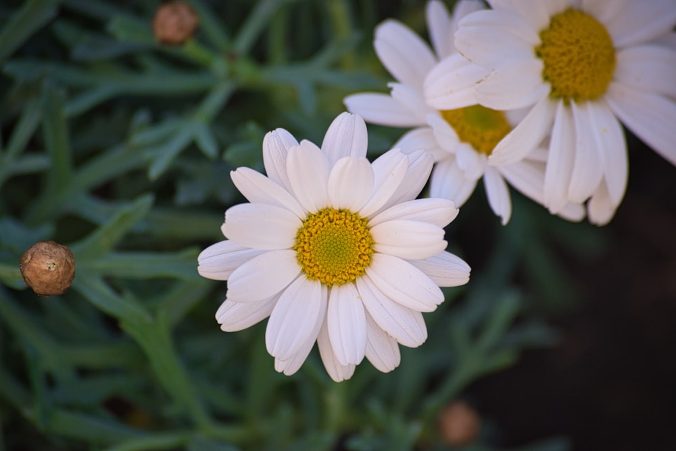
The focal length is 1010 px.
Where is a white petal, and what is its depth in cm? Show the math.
Location: (560, 159)
Edge pixels: (554, 212), (562, 103)
Apparent size = √((562 − 554)² + (212 − 103)²) = 109 px
True size ≈ 1.8 cm
Distance from the camera = focal length × true size / apparent size = 1010 × 1.8 / 109 = 16.7 cm
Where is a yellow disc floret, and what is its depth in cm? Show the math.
Location: (576, 56)
Edge pixels: (568, 8), (584, 99)
Apparent size = √((584 − 568)² + (99 − 8)²) = 92 px
True size ≈ 1.5 cm
Distance from the camera = focal length × true size / apparent size = 1010 × 1.5 / 92 = 16.5 cm
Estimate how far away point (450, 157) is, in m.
0.162
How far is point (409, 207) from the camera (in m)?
0.146
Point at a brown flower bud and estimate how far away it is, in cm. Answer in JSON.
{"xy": [48, 268], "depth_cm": 14.7}
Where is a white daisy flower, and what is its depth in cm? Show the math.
Location: (333, 251)
Edge pixels: (282, 370), (364, 123)
Apparent size = √((364 − 282)² + (370 − 123)²) = 260 px
True size ≈ 3.8 cm
Distance from the camera = focal length × true size / apparent size = 1010 × 3.8 / 260 = 14.8 cm
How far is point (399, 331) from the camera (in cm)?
14.7
